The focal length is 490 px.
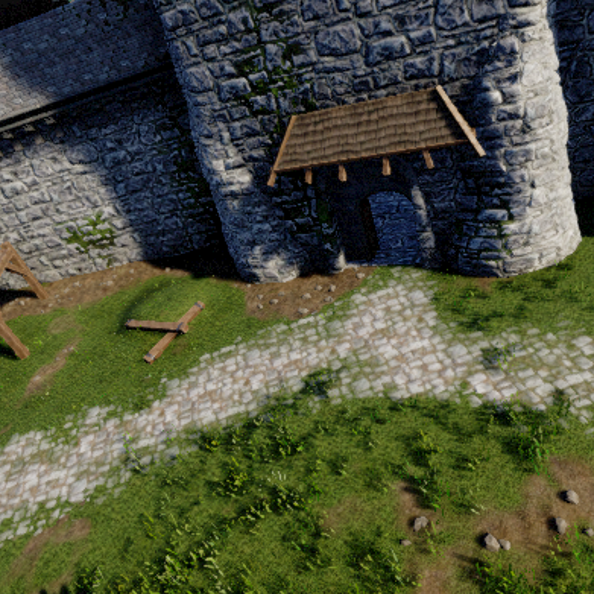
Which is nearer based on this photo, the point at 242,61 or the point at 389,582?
the point at 389,582

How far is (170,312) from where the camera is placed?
59.9 feet

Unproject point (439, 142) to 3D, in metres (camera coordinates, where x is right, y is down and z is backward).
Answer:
(3.78, -4.14, -13.11)

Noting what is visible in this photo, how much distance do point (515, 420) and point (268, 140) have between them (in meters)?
10.6

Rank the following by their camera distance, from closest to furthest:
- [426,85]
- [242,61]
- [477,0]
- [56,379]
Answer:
[477,0]
[426,85]
[242,61]
[56,379]

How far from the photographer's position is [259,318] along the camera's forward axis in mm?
17045

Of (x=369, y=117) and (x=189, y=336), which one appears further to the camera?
(x=189, y=336)

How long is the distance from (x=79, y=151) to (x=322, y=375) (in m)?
13.4

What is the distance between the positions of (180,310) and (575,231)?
1349 cm

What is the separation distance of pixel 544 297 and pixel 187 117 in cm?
1357

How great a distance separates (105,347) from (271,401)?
810 cm

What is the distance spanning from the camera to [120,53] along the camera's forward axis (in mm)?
16250

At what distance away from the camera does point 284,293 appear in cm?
1768

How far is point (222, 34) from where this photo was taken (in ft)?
45.0

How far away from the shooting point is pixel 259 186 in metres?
16.7

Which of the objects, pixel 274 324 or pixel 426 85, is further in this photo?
pixel 274 324

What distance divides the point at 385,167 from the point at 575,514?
9.30 meters

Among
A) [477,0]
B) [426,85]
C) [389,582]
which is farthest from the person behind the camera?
[426,85]

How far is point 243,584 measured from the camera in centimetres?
1011

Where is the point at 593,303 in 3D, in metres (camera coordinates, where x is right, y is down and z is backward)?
(7.90, 0.16, -13.37)

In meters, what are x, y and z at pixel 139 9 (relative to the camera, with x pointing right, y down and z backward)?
(-5.15, -9.29, -15.42)

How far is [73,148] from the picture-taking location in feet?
62.1

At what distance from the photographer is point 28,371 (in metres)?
18.2
